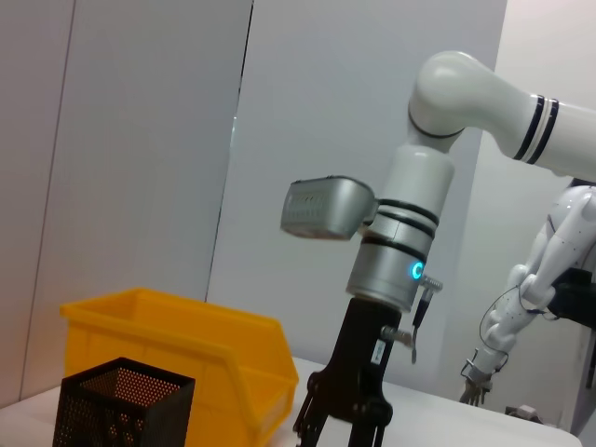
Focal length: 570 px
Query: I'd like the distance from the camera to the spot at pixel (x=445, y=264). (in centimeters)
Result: 88.7 cm
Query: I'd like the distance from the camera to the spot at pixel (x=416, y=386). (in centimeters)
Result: 89.9 cm
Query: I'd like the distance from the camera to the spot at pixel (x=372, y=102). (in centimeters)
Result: 90.3 cm
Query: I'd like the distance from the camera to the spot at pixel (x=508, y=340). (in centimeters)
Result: 191.2 cm
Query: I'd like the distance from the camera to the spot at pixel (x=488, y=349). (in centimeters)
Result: 196.2 cm
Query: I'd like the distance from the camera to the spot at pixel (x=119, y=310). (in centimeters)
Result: 63.3 cm
